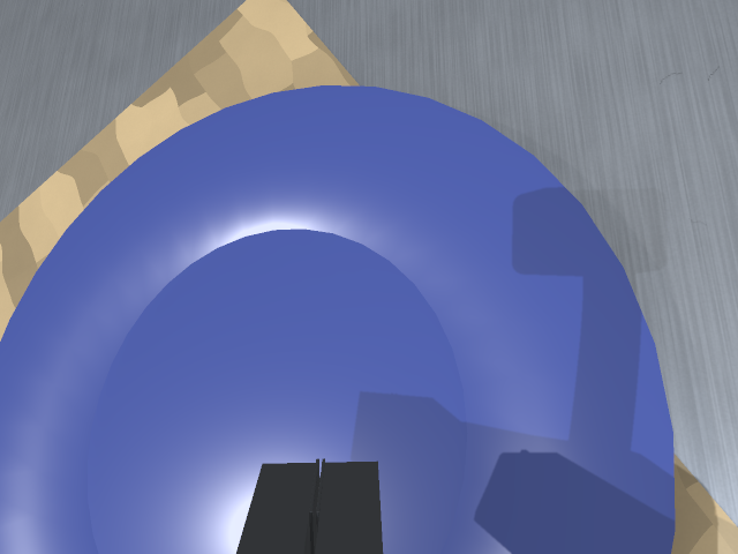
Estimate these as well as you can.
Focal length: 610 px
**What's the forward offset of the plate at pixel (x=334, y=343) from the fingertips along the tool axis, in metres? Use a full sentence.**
Along where the gripper points, the separation between its tips and the plate at pixel (x=334, y=343) is 0.079 metres.

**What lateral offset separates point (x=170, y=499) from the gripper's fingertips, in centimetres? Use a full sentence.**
The TCP must translate sideways to align with point (x=170, y=499), by 6.1 centimetres to the left.

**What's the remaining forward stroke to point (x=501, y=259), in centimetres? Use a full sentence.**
The remaining forward travel before the fingers are even with point (x=501, y=259) is 6.3 centimetres.

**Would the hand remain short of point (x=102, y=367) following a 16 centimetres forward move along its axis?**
No.

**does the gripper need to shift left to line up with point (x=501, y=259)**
No.

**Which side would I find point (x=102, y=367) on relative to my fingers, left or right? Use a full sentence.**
Point (x=102, y=367) is positioned to the gripper's left.

